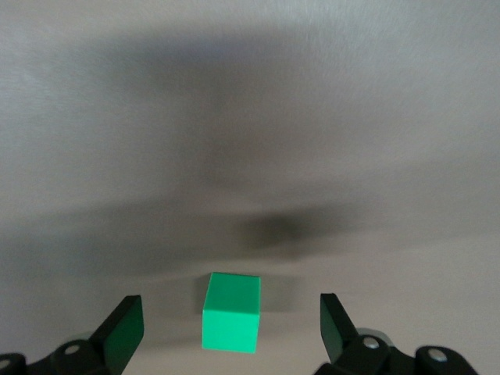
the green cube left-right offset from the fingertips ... left: 0.2 cm
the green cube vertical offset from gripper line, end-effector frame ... down: 2.3 cm
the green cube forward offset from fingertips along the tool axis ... 3.2 cm
